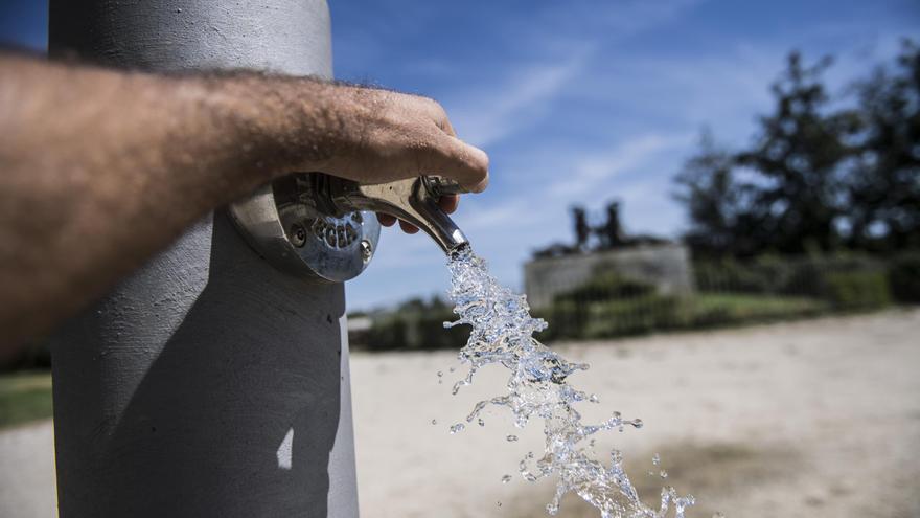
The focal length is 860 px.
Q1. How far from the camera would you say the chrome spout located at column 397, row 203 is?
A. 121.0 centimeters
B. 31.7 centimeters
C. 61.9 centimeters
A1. C. 61.9 centimeters

